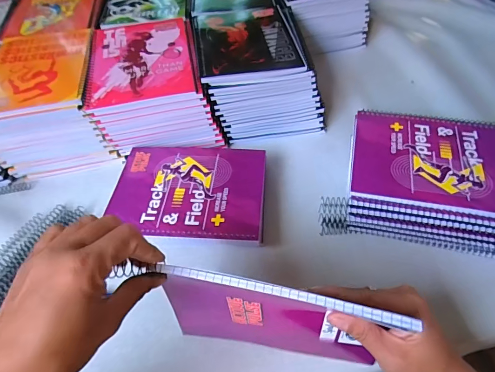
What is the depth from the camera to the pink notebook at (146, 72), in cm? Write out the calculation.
Edges: (83, 99), (197, 84)
Physical span across the view ≈ 17.2 cm
Span in the image = √((197 − 83)² + (99 − 84)²) = 115 px
Focal length ≈ 330 px
Distance = focal length × physical span / span in the image = 330 × 17.2 / 115 = 49.4 cm
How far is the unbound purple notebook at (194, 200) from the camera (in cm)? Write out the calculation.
Edges: (114, 187), (264, 196)
Physical span across the view ≈ 19.6 cm
Span in the image = √((264 − 114)² + (196 − 187)²) = 150 px
Distance = focal length × physical span / span in the image = 330 × 19.6 / 150 = 43.1 cm
